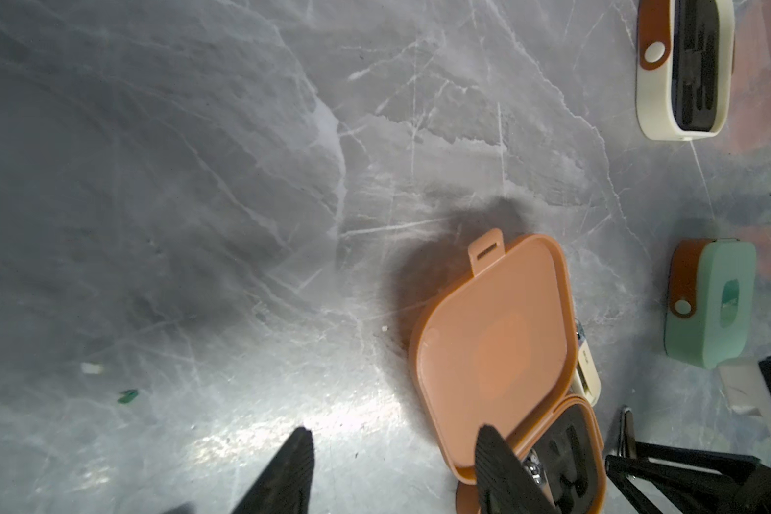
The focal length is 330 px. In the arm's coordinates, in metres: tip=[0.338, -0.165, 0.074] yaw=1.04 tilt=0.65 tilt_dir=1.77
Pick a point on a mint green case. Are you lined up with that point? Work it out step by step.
Mint green case: pixel (713, 302)
Where the gripper would land if lowered straight down: (334, 371)
Gap right in the image ≈ 0.327 m
Gap up in the image ≈ 0.003 m
Image right, in the arm's axes = (cos(yaw), sin(yaw)) = (cos(1.04), sin(1.04)) = (0.506, 0.862)
Image up, in the arm's axes = (-sin(yaw), cos(yaw)) = (-0.862, 0.506)
Move = gap right × image right + gap up × image up = 0.327 × (0.506, 0.862) + 0.003 × (-0.862, 0.506) = (0.163, 0.283) m
Target = tip + move = (0.338, -0.165) + (0.163, 0.283) = (0.501, 0.118) m
Length of the move = √(0.163² + 0.283²) = 0.327 m
Lined up (within 0.02 m)? 0.327 ≥ 0.02, so no
